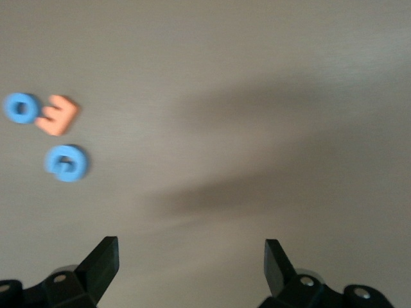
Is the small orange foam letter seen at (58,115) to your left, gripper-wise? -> yes
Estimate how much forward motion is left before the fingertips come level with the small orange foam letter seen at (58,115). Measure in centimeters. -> Depth-wise, along the approach, the small orange foam letter seen at (58,115) lies in front of the fingers by 5.2 cm.
